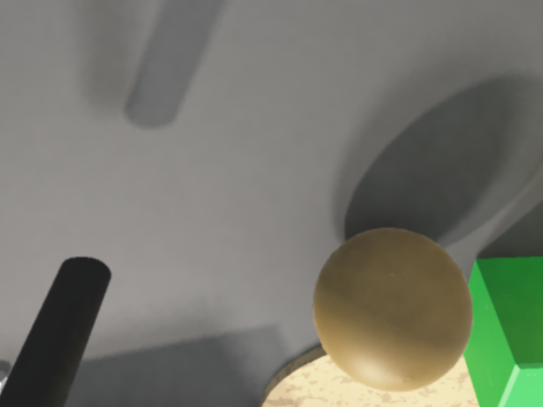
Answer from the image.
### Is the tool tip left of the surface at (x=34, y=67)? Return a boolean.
False

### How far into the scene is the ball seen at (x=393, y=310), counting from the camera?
About 5.0 inches.

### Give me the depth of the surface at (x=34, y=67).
About 4.8 inches.

